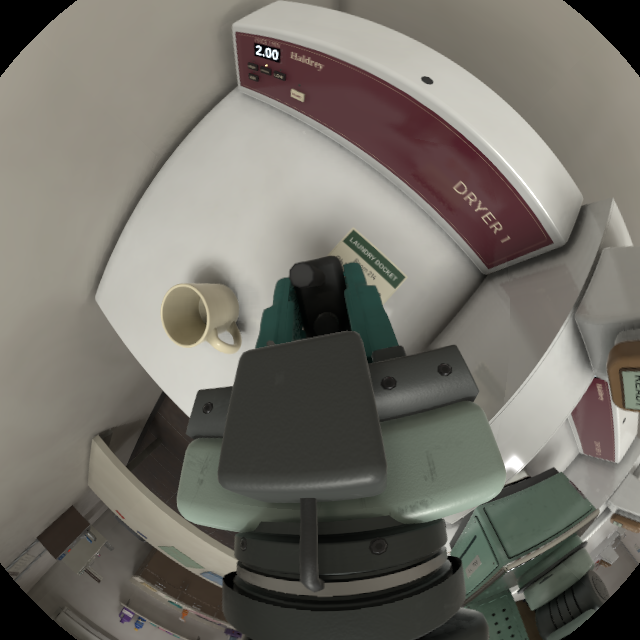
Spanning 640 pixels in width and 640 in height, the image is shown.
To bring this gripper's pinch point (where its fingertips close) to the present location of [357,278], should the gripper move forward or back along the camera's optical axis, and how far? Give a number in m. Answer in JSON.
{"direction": "back", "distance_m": 0.028}

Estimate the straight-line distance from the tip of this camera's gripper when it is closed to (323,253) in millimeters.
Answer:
189

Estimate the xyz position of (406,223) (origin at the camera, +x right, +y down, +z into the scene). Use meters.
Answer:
(0.124, -0.138, 0.313)

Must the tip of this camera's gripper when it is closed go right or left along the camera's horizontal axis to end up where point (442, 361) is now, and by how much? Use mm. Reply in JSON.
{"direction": "right", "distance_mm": 36}

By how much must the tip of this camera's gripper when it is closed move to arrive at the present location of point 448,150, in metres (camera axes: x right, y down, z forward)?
(0.140, -0.165, 0.037)

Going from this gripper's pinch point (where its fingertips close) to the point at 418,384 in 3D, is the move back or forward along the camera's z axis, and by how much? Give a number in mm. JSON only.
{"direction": "back", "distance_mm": 93}

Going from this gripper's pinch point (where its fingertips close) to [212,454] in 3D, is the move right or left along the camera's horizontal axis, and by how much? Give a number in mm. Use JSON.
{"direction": "left", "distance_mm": 33}

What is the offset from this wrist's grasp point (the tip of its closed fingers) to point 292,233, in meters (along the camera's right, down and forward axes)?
(-0.041, -0.103, 0.174)

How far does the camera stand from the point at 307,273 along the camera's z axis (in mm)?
87

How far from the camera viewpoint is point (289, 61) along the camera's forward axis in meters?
0.190

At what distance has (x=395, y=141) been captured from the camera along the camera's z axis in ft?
0.760

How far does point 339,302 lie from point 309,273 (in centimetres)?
5.8

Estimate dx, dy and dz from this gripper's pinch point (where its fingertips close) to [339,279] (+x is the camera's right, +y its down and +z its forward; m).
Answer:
(0.010, -0.003, -0.016)

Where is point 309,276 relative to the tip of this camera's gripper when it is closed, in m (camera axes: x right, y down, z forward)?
(-0.005, 0.005, -0.070)

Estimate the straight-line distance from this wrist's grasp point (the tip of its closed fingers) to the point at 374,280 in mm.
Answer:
192

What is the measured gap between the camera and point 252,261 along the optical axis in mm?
342

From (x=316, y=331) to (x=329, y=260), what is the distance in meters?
0.043

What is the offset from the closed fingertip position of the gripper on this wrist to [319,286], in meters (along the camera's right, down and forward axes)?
(-0.001, 0.001, -0.015)

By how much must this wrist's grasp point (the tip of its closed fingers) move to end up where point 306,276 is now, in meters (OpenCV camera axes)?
(-0.006, 0.005, -0.070)
